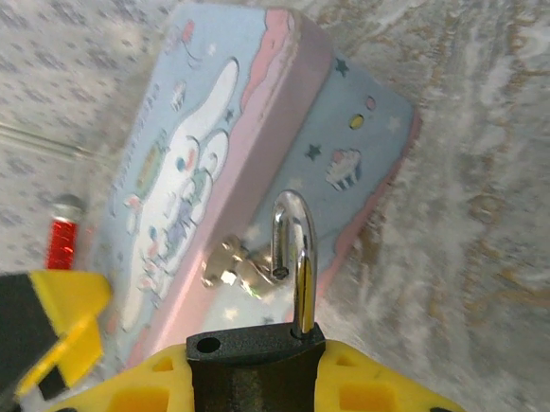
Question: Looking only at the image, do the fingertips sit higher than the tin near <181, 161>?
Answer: No.

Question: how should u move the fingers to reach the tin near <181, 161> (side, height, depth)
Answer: Left 1.2 inches, up 1.2 inches, forward 3.5 inches.

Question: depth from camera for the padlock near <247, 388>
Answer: About 3.1 inches.

